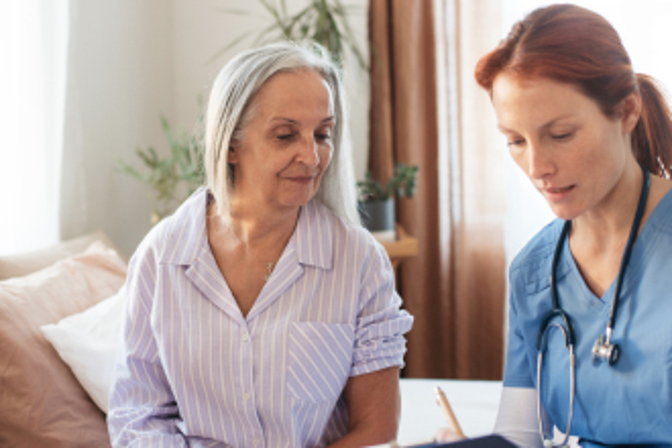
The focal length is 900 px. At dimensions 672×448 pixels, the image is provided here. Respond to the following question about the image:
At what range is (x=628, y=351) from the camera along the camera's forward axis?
115 centimetres

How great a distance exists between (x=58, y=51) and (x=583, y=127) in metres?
1.88

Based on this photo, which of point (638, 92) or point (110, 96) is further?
point (110, 96)

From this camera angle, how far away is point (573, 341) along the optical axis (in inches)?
48.6

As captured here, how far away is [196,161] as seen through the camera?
2542 millimetres

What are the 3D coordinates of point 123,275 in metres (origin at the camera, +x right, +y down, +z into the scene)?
(-0.52, 0.13, 2.19)

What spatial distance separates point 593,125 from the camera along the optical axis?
3.77 ft

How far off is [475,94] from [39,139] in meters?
1.53

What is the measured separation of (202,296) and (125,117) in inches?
70.6

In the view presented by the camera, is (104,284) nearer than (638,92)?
No

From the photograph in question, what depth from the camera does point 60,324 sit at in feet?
5.96

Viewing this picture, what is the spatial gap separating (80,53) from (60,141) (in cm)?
38

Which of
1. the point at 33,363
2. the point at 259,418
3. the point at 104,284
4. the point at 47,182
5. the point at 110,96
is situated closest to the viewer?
the point at 259,418

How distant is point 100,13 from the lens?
2.98 metres

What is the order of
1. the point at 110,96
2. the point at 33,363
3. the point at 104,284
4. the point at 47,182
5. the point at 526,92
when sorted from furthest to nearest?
the point at 110,96, the point at 47,182, the point at 104,284, the point at 33,363, the point at 526,92

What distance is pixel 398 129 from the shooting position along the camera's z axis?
3341 millimetres

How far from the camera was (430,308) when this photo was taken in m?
3.40

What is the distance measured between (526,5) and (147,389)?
2.21 m

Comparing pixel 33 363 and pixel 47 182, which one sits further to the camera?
pixel 47 182

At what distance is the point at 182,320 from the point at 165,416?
18cm

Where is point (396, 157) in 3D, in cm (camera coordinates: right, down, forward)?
(22, -25, 336)

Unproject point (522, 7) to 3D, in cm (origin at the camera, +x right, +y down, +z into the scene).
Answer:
(66, -77, 321)

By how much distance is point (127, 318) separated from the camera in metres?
1.55
